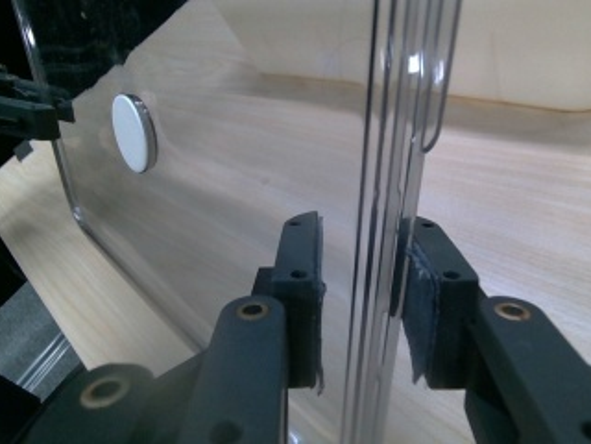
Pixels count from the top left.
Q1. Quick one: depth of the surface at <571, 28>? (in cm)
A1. The surface at <571, 28> is at a depth of 15.5 centimetres.

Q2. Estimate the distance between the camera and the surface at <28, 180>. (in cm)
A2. From where the picture was taken, the surface at <28, 180> is about 45.4 centimetres away.

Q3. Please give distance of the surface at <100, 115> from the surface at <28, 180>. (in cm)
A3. The straight-line distance between the surface at <100, 115> and the surface at <28, 180> is 23.4 centimetres.

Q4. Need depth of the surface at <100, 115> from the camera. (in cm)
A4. Looking through the camera, the surface at <100, 115> is about 28.2 centimetres away.

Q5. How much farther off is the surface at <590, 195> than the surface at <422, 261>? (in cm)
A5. From the camera, the surface at <590, 195> is more distant than the surface at <422, 261> by 8.1 centimetres.

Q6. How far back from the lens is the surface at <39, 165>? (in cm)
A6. The depth of the surface at <39, 165> is 46.6 centimetres.

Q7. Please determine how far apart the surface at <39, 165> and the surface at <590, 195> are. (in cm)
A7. The vector from the surface at <39, 165> to the surface at <590, 195> has a length of 51.3 centimetres.

